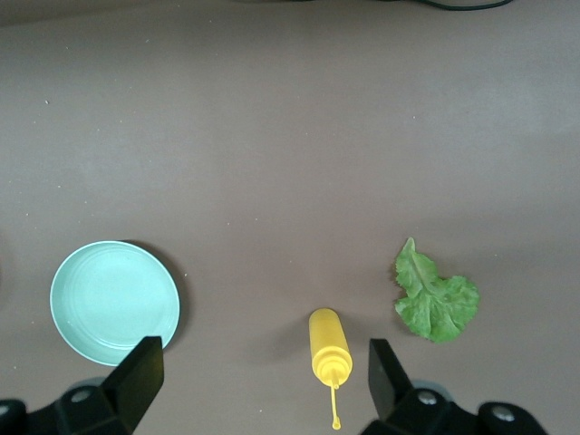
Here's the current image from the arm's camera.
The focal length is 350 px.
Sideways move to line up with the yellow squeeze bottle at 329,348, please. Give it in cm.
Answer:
5.7 centimetres to the right.
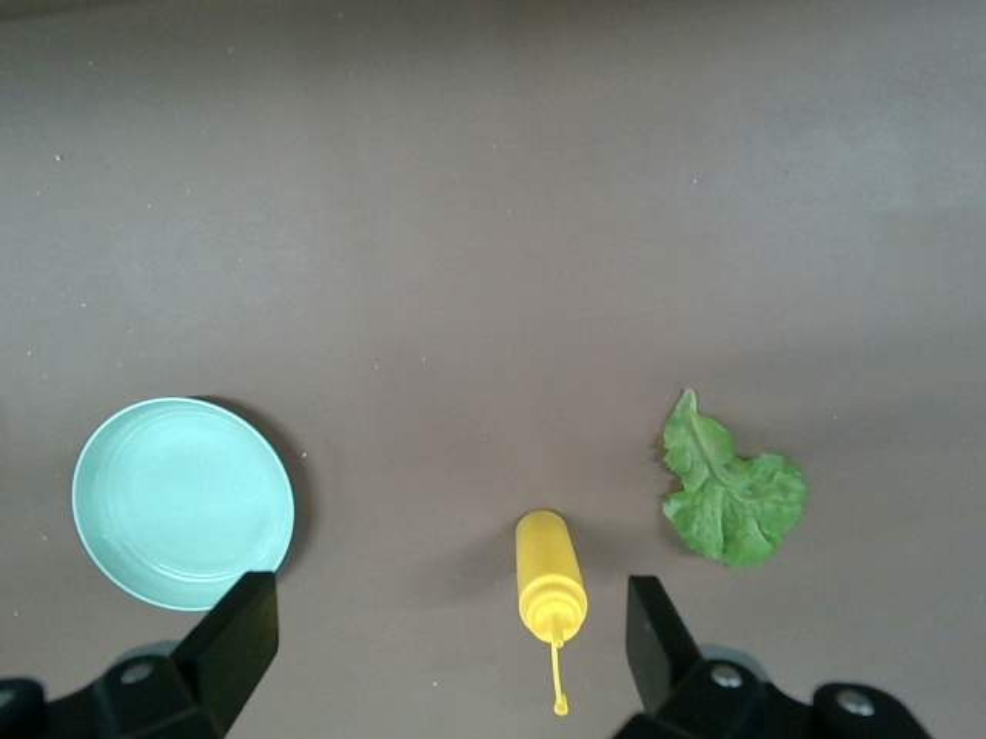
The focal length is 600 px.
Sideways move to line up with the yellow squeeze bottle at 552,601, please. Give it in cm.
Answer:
5.1 centimetres to the right.
